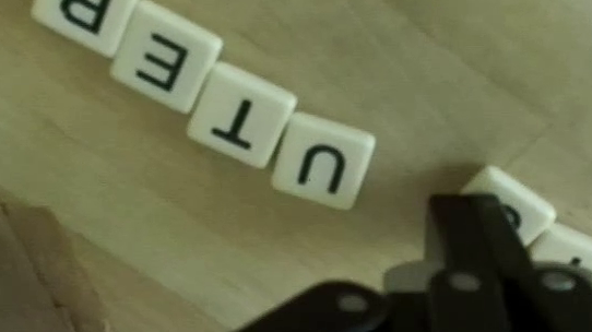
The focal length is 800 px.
the tile at [326, 149] width (real): 19mm
the tile at [326, 149] range from camera: 169mm
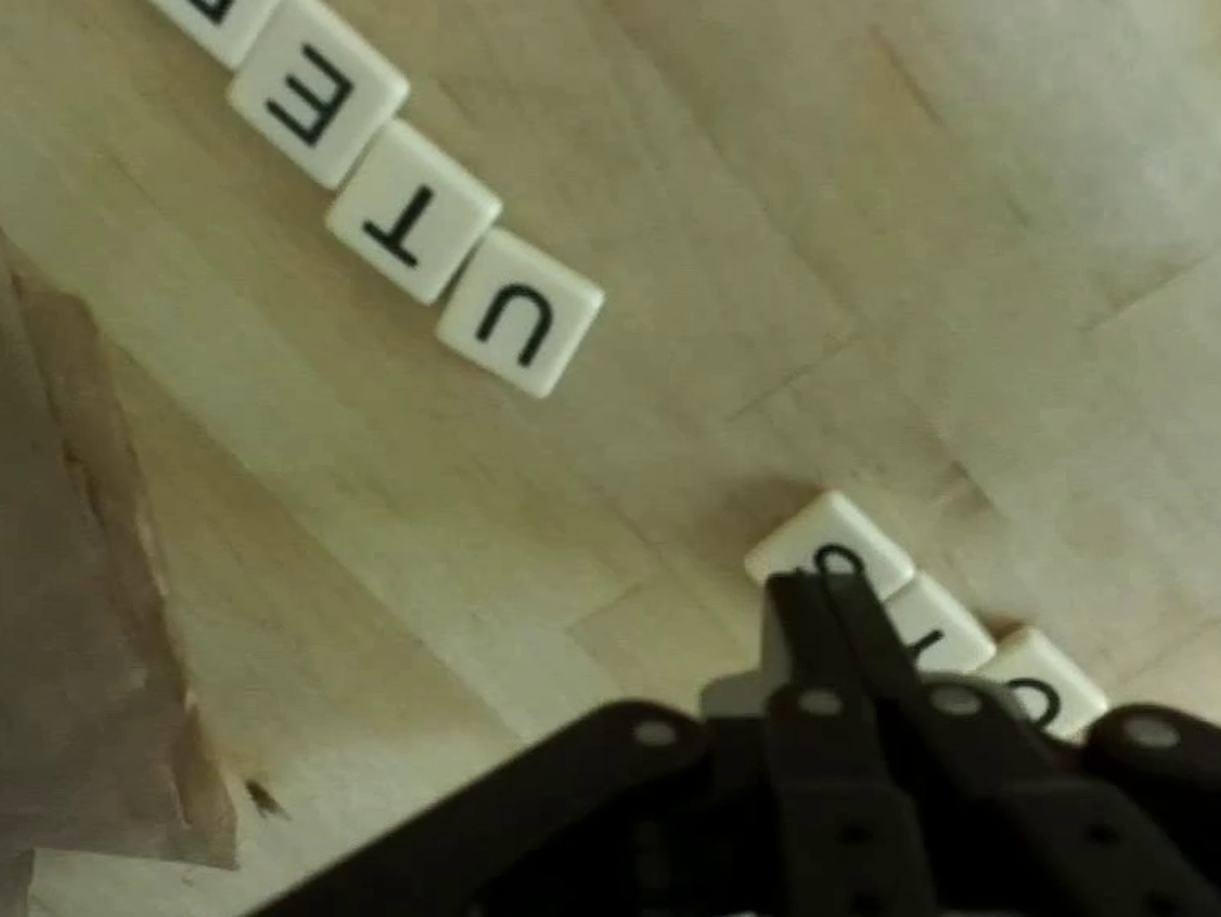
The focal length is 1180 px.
the tile at [316, 93] range from camera: 156mm
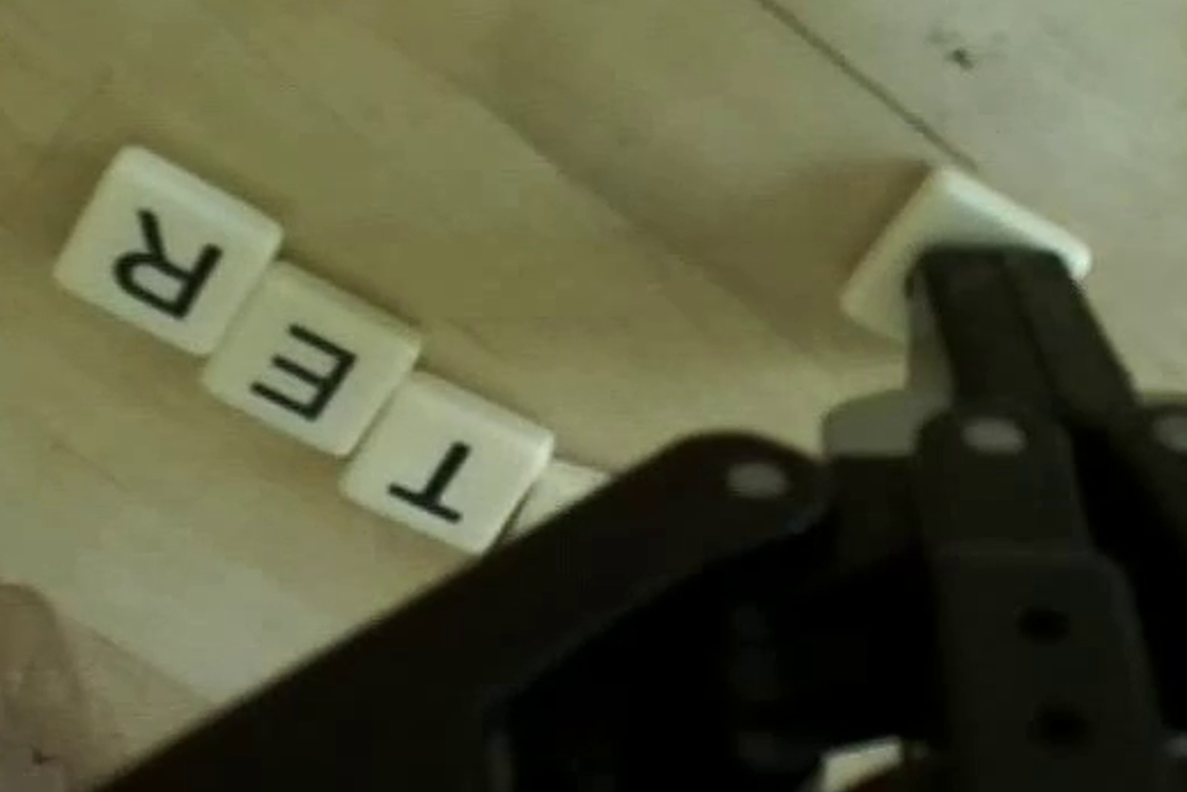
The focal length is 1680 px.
the tile at [171, 249] range from camera: 176mm
